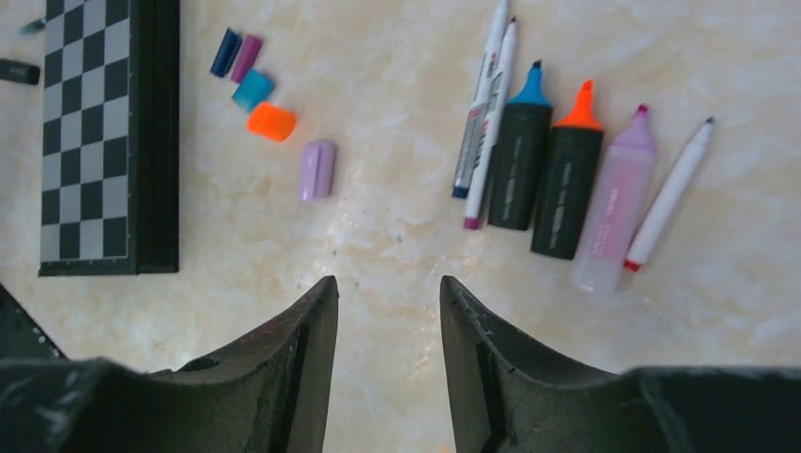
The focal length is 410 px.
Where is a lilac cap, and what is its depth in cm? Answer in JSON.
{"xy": [318, 150], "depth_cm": 29.3}
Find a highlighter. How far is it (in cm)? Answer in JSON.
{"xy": [576, 132], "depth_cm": 22.1}
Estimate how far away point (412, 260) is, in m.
0.28
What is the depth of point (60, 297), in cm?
45.5
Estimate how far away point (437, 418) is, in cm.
26.3
